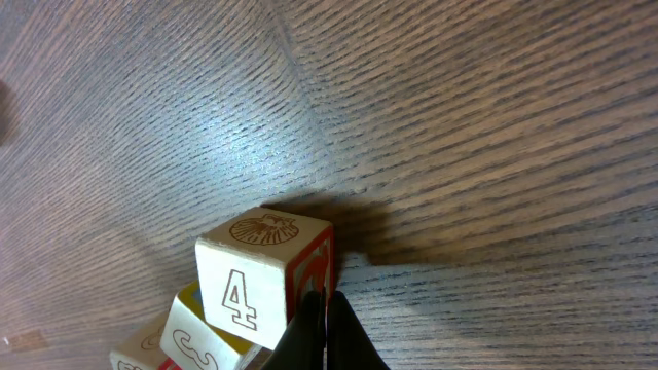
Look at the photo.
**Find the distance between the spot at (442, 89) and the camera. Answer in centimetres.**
8.2 centimetres

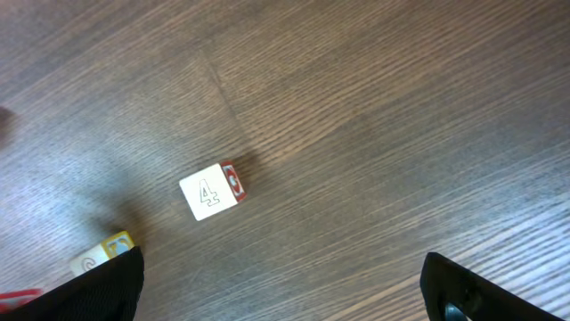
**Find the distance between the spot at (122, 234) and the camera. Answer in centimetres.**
22.1 centimetres

